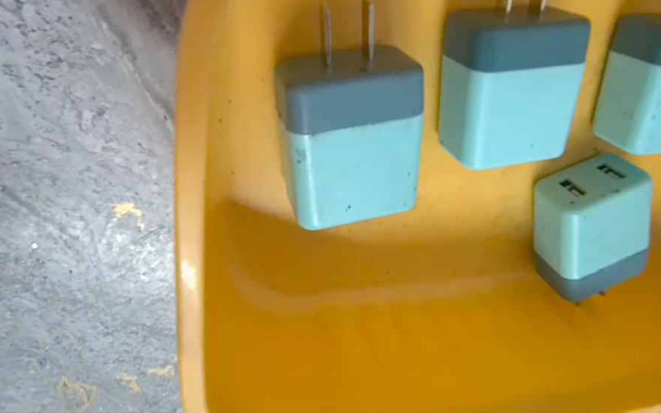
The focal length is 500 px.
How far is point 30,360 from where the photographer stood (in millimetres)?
181

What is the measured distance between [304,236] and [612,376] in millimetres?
133

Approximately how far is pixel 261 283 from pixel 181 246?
0.089m

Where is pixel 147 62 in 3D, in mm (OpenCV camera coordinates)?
(-53, -40, 146)

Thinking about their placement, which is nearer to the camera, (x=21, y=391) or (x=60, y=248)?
(x=60, y=248)

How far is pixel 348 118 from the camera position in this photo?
141 mm

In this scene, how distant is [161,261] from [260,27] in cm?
8.3

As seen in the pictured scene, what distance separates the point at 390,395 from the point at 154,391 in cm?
9.3

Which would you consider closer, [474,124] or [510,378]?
[474,124]

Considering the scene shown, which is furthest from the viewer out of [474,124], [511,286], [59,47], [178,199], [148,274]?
[511,286]

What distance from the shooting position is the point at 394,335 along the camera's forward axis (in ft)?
0.653

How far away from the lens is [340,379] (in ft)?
0.593

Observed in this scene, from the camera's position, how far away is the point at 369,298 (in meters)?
0.207

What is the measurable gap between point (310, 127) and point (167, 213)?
6.2 centimetres

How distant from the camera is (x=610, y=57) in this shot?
185mm

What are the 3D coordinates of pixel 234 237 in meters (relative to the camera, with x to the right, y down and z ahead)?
(-0.033, 0.010, 0.177)

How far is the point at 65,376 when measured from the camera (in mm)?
188

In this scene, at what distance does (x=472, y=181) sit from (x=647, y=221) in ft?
0.239

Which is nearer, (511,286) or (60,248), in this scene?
(60,248)

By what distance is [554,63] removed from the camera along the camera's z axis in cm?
15.4

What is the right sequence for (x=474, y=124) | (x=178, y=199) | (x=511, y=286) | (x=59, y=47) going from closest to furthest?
1. (x=178, y=199)
2. (x=59, y=47)
3. (x=474, y=124)
4. (x=511, y=286)

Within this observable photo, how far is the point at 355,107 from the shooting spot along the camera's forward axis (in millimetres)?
140

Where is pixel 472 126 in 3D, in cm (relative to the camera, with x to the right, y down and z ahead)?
(4.6, -2.4, 15.8)
